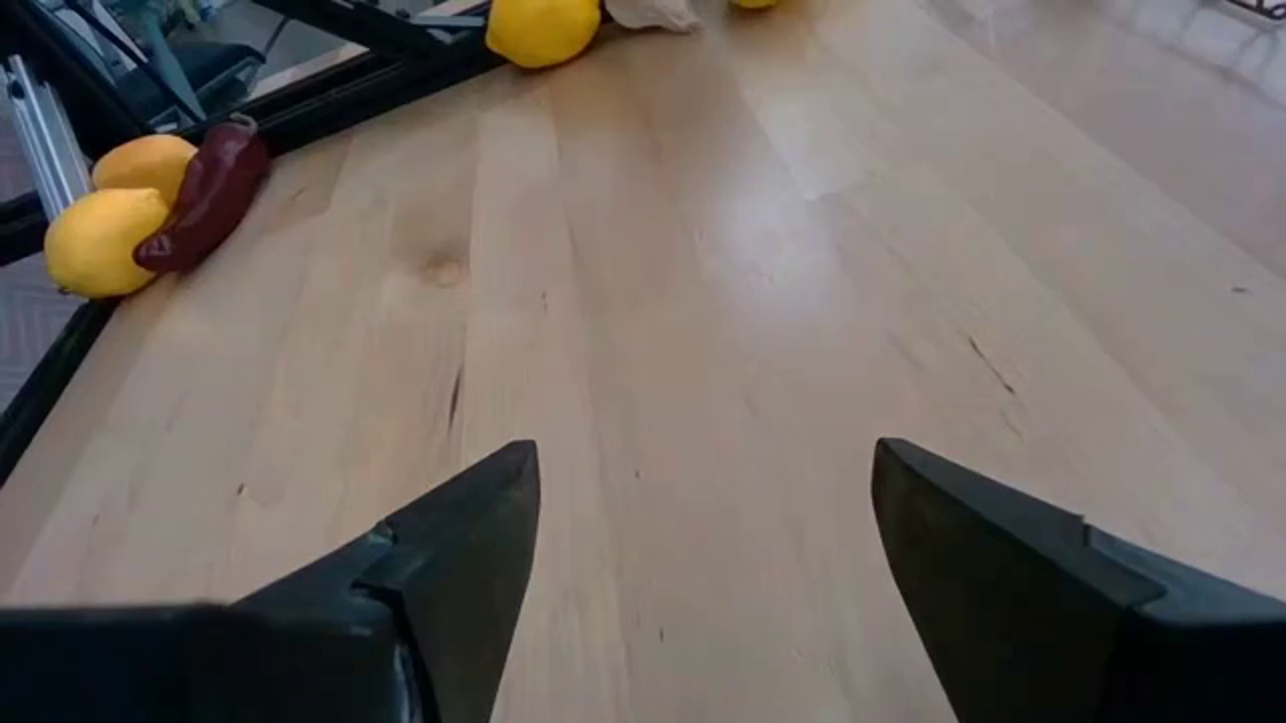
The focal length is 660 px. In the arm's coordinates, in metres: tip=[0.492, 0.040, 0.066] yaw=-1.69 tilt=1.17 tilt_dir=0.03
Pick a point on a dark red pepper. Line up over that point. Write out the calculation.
Dark red pepper: pixel (226, 173)
Spot straight below the gripper: (773, 621)
Gap right in the picture ~ -0.278 m
Gap up in the picture ~ 0.283 m
Picture right, in the arm's axes = (cos(yaw), sin(yaw)) = (cos(-1.69), sin(-1.69)) = (-0.119, -0.993)
Picture up, in the arm's axes = (-sin(yaw), cos(yaw)) = (0.993, -0.119)
Move = gap right * picture right + gap up * picture up = -0.278 * (-0.119, -0.993) + 0.283 * (0.993, -0.119) = (0.314, 0.242) m
Target = tip + move = (0.492, 0.040) + (0.314, 0.242) = (0.806, 0.282) m
Distance to move = sqrt(0.314**2 + 0.242**2) = 0.396 m
Lined up before moving (within 0.02 m)? 0.396 >= 0.02, so no
